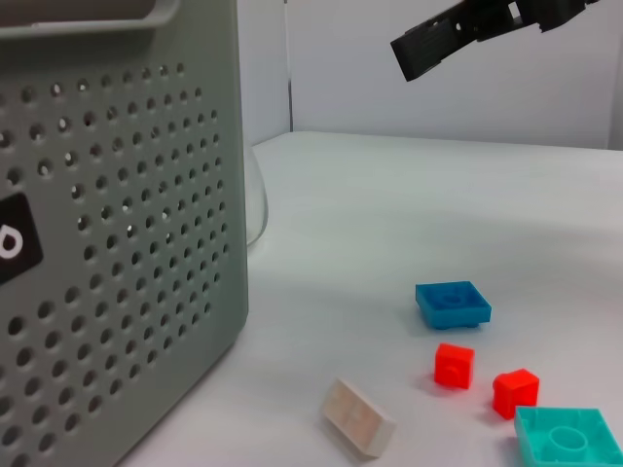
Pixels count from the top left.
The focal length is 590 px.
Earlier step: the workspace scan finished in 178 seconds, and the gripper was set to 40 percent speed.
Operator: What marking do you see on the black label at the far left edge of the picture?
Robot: A white droplet-shaped outline
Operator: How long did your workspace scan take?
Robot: 178 seconds
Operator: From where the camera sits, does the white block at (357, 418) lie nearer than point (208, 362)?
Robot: yes
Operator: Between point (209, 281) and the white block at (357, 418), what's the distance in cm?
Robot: 8.6 cm
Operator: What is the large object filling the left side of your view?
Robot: It is a grey plastic bin or basket with perforated sides.
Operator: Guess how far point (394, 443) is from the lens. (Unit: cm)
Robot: 23.7 cm
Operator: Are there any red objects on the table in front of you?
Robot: Yes, there are.
